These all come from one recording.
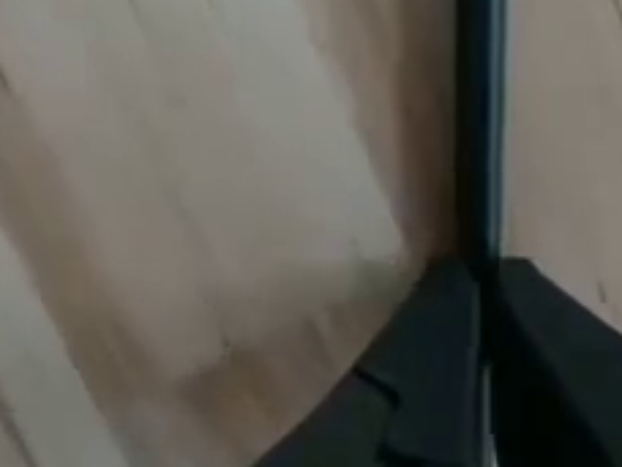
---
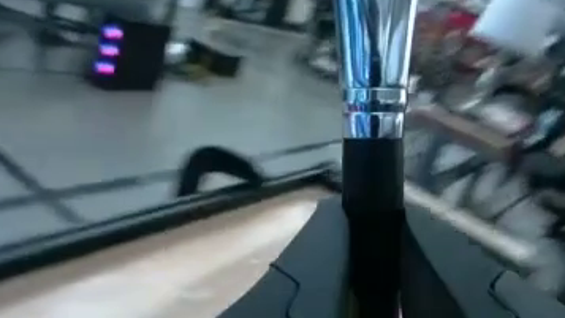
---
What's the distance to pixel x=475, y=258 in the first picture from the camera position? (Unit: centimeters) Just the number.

10.6

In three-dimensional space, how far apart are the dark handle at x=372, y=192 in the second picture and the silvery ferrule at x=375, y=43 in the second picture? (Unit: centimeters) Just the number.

2.7

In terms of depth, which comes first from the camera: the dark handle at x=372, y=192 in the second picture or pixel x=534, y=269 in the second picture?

dark handle at x=372, y=192 in the second picture

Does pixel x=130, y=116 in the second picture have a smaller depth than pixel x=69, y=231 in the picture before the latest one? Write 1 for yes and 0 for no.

0

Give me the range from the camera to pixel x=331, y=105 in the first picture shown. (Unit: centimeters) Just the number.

10.8

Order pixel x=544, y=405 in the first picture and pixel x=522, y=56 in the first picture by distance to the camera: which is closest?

pixel x=544, y=405 in the first picture

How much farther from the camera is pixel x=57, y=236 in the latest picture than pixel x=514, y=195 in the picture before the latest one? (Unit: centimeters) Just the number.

30.1

